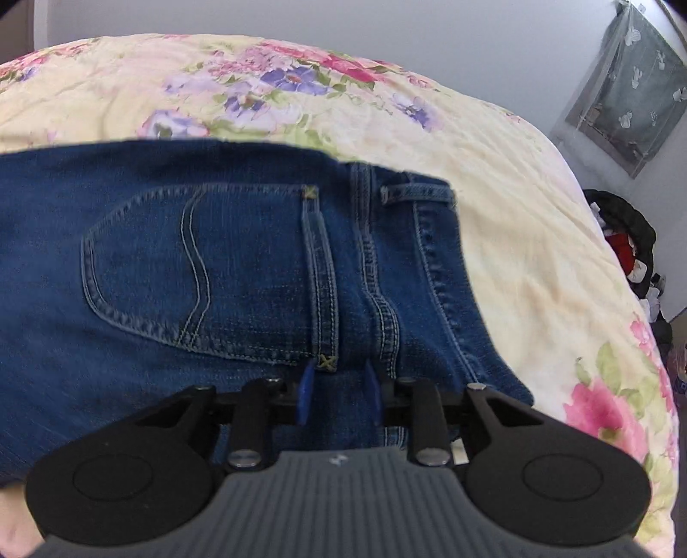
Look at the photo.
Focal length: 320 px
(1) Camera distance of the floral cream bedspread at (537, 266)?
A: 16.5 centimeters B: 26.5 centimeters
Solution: B
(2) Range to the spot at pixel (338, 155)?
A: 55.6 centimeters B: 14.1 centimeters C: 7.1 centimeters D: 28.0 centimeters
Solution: D
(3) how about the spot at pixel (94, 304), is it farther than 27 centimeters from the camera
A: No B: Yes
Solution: A
